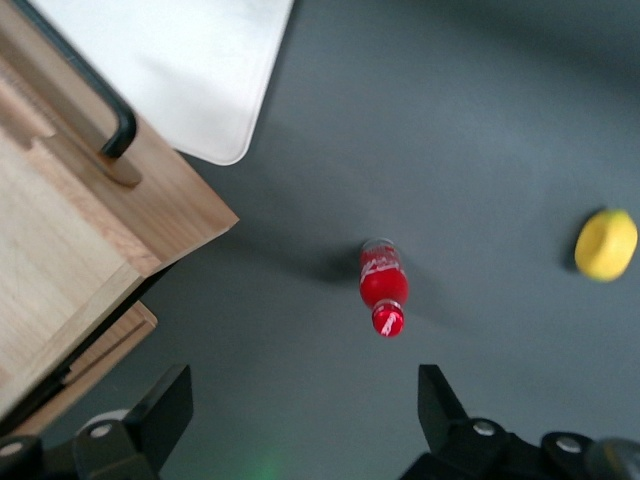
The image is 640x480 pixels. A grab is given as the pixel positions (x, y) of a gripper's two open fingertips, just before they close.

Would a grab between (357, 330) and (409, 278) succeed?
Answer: Yes

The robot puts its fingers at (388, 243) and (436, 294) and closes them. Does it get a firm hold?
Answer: No

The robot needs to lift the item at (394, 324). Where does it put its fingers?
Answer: [[360, 311], [412, 306]]

